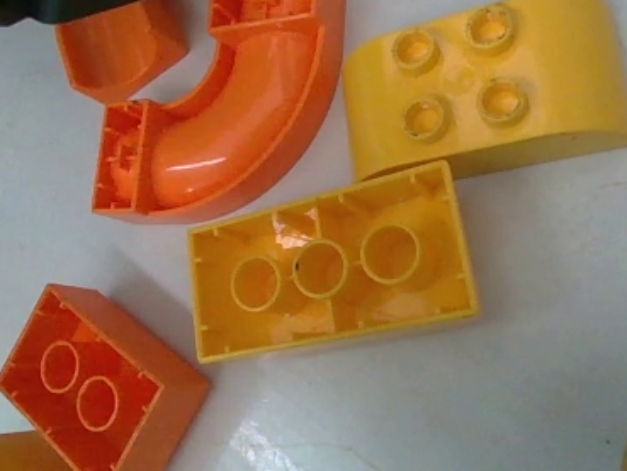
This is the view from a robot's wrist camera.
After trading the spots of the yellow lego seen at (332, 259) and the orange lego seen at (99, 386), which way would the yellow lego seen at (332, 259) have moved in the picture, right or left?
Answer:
left
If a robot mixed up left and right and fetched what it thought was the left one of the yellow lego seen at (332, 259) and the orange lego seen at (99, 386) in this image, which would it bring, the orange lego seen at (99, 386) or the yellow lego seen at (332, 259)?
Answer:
the yellow lego
